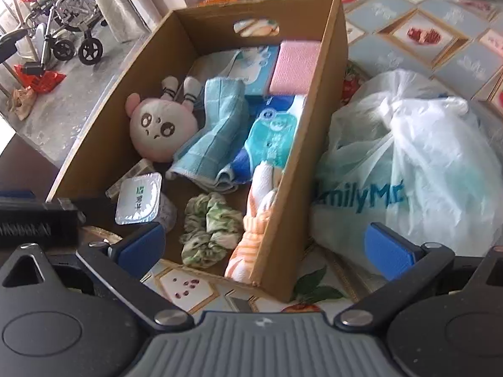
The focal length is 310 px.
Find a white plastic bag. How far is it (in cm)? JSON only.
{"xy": [408, 161], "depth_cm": 25.3}
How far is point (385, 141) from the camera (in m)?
0.274
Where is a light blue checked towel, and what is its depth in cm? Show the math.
Position in the image: (213, 146)
Edges: (199, 186), (233, 79)
Size in the image = sqrt((233 - 199)**2 + (186 - 79)**2) = 112 px
Physical size ~ 14.2 cm
Depth = focal length * physical size / size in the image = 310 * 14.2 / 112 = 39.3 cm
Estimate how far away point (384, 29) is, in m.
0.488
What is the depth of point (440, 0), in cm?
50.2
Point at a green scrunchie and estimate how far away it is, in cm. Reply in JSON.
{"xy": [213, 228], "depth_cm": 32.5}
